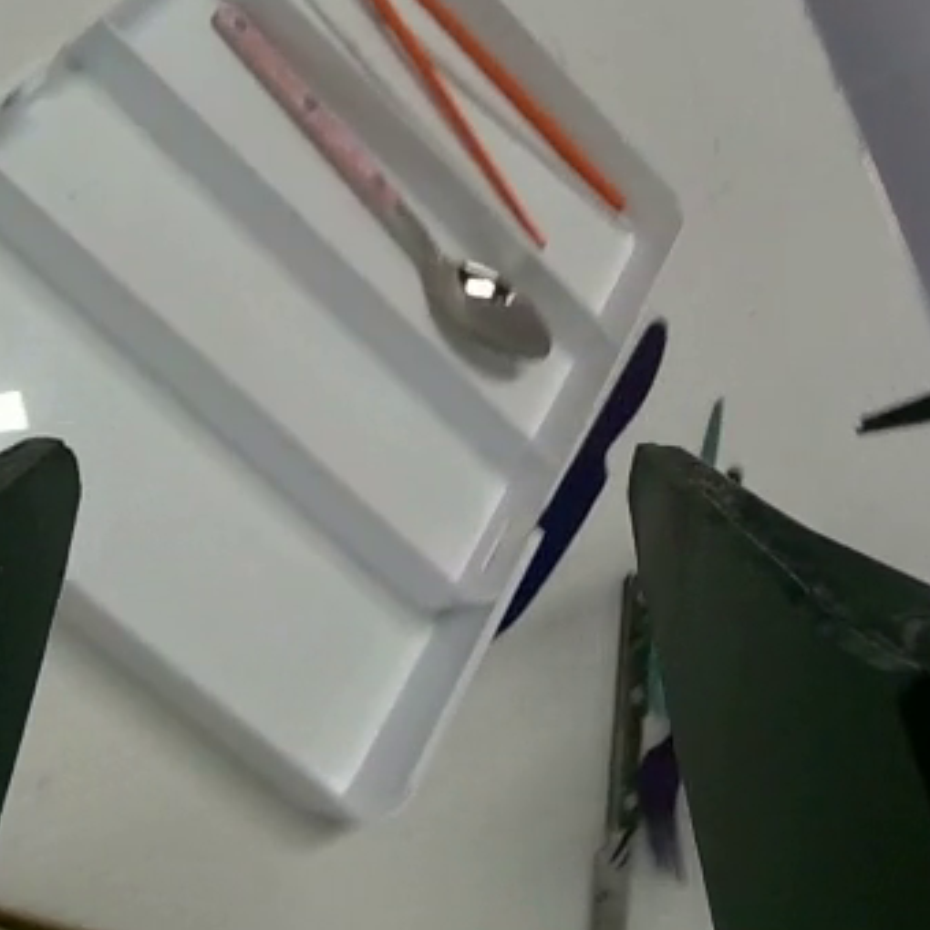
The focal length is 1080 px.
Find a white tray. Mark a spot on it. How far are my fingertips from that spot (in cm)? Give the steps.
Where the fingertips would meet: pixel (348, 467), depth ≈ 14.9 cm
White tray: pixel (129, 269), depth ≈ 41.7 cm
Ahead = object depth − fingertip depth = 41.7 − 14.9 = 26.8 cm
Right of the fingertips ≈ -9.5 cm
Down from the fingertips ≈ -4.7 cm
Straight-line distance = √(ahead² + right² + down²) = √(26.8² + (-9.5)² + (-4.7)²) = 28.8 cm
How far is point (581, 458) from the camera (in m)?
0.522
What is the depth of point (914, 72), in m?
0.791
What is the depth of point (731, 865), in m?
0.107
